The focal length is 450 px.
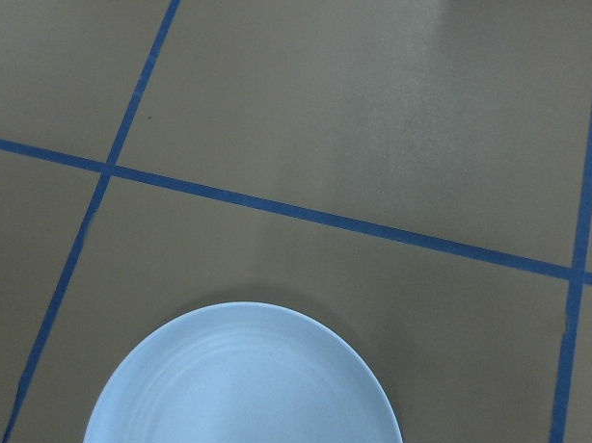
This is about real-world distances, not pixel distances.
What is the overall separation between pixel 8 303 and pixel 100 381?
0.11 meters

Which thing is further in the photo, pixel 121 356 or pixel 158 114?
pixel 158 114

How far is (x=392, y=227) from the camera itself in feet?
1.20

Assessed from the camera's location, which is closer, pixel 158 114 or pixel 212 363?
pixel 212 363

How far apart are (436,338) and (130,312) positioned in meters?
0.25

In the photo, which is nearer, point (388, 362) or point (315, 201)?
point (388, 362)

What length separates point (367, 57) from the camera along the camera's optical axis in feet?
1.33

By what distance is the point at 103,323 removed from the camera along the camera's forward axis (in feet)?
1.21

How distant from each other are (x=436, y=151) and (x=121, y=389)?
314 mm

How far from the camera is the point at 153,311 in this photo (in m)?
0.37

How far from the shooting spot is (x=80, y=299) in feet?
1.24

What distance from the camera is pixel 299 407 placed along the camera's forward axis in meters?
0.34

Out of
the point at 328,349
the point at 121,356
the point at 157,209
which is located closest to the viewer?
the point at 328,349

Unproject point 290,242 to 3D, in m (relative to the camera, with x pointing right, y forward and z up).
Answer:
(-0.004, 0.371, -0.017)

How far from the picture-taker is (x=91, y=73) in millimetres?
432

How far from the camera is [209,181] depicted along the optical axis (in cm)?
39.2

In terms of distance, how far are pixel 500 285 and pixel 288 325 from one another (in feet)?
0.55

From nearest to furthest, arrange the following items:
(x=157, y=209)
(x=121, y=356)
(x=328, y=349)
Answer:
(x=328, y=349)
(x=121, y=356)
(x=157, y=209)

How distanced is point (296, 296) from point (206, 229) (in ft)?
0.31

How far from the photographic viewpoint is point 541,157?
1.206 ft

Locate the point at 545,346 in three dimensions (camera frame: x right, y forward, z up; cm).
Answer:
(18.7, 33.2, -9.4)

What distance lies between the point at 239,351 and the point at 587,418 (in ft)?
0.85

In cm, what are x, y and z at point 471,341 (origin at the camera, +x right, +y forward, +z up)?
(13.4, 33.8, -9.1)
